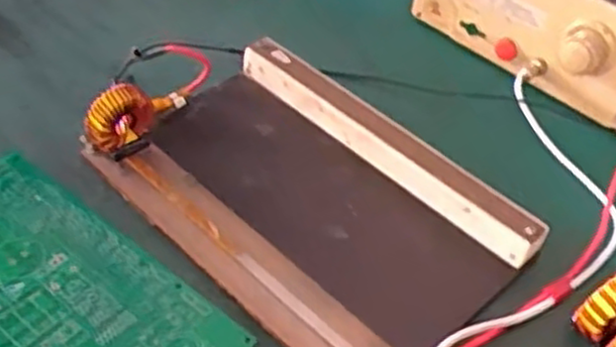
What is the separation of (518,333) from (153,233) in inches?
10.34

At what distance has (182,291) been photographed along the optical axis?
495 millimetres

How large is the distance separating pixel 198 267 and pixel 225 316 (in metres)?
0.042

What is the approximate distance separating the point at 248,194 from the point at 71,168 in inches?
5.33

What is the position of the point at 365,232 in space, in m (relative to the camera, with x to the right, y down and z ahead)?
(0.041, 0.042, 0.532)

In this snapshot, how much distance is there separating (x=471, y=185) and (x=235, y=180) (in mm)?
179

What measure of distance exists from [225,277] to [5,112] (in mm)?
245

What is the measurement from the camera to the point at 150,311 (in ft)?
1.583

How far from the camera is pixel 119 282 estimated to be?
496 mm

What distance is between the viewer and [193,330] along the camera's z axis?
476 mm

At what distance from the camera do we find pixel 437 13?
0.742m

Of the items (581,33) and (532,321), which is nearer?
(532,321)

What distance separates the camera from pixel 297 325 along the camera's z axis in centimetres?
47.6

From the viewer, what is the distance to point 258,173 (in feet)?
1.886

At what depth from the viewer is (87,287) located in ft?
1.606

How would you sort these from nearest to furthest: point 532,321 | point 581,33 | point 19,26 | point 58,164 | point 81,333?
point 81,333 → point 532,321 → point 58,164 → point 581,33 → point 19,26

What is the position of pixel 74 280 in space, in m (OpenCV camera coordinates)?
(-0.157, 0.072, 0.491)

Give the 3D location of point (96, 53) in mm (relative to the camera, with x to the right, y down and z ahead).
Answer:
(-186, -106, 655)

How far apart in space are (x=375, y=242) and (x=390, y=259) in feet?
0.052

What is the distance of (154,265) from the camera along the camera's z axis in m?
0.508

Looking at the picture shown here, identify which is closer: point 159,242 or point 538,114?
point 159,242

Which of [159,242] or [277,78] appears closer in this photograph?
[159,242]

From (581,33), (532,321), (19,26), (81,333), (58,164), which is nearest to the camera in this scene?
(81,333)
